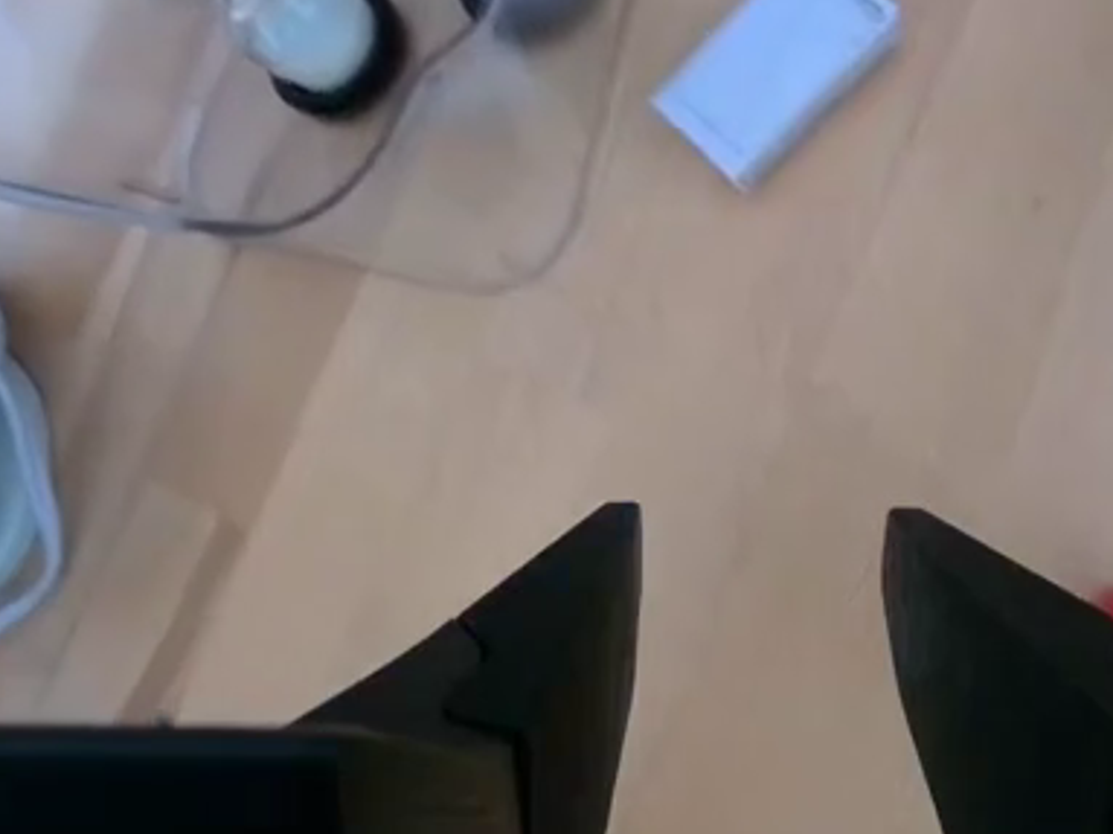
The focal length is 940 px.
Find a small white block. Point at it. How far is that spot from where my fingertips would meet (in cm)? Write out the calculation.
Where the fingertips would meet: pixel (758, 546), depth ≈ 11.0 cm
Small white block: pixel (815, 27), depth ≈ 24.9 cm
Forward = object depth - fingertip depth = 24.9 - 11.0 = 13.9 cm
Right of the fingertips ≈ 2.8 cm
Down from the fingertips ≈ -11.3 cm
Distance = sqrt(forward^2 + right^2 + down^2) = sqrt(13.9^2 + 2.8^2 + (-11.3)^2) = 18.1 cm
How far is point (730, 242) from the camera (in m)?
0.264
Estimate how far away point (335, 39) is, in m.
0.278
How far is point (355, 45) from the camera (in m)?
0.282
